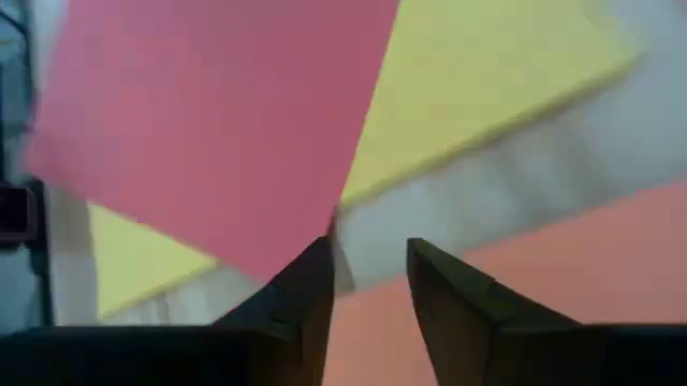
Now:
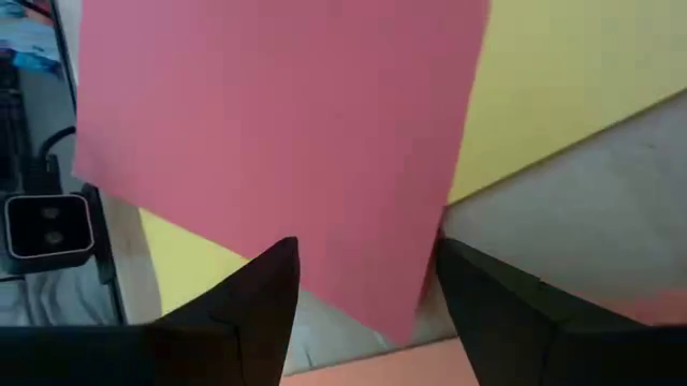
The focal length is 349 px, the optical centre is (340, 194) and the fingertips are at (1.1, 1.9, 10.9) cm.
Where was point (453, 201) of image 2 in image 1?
[344, 199]
